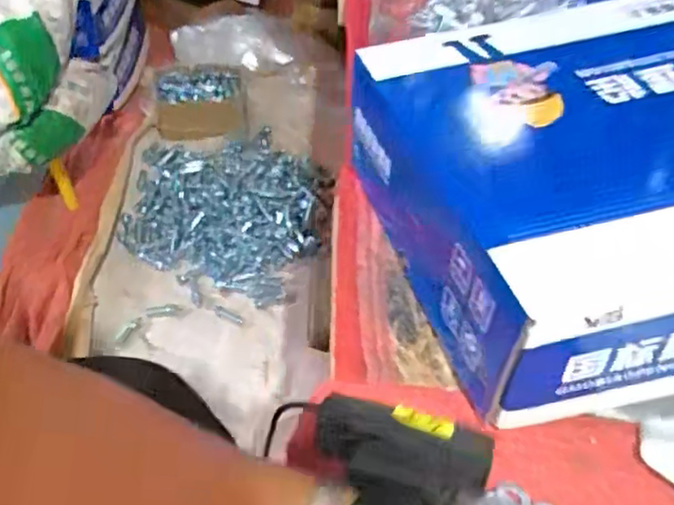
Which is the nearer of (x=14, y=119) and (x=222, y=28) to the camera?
(x=14, y=119)

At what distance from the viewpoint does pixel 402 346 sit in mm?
467

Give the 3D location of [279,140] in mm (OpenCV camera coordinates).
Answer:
(-125, -234, 1312)

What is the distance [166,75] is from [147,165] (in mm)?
186

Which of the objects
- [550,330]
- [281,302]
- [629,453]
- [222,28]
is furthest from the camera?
[222,28]

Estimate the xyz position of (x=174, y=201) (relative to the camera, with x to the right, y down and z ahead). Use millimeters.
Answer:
(-291, -91, 1092)

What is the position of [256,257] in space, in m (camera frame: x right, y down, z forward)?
(-0.138, 0.008, 1.045)

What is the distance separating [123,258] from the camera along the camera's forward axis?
1040 mm

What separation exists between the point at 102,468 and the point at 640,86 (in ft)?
1.446

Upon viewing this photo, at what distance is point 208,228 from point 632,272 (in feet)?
2.596

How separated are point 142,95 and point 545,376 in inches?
42.24

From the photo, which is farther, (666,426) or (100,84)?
(100,84)

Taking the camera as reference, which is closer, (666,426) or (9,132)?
(666,426)

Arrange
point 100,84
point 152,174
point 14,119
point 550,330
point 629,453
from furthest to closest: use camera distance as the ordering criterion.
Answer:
1. point 152,174
2. point 100,84
3. point 14,119
4. point 629,453
5. point 550,330

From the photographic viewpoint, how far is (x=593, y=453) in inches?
17.00

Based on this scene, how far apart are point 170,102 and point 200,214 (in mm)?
295

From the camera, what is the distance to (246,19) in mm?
1394

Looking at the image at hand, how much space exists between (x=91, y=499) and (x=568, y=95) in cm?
42.1

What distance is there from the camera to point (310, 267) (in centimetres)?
106.4

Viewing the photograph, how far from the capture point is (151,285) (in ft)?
3.352

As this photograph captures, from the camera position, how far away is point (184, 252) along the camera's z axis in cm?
104.4

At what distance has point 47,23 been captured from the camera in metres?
0.879

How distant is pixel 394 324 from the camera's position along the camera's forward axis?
18.62 inches
